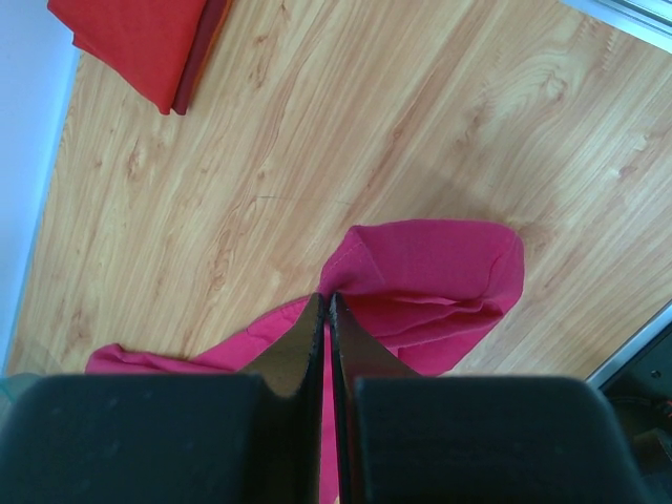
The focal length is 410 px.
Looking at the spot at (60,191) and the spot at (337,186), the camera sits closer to the spot at (337,186).
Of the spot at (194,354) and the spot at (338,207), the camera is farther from the spot at (194,354).
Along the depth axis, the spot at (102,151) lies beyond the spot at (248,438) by 52.8 cm.
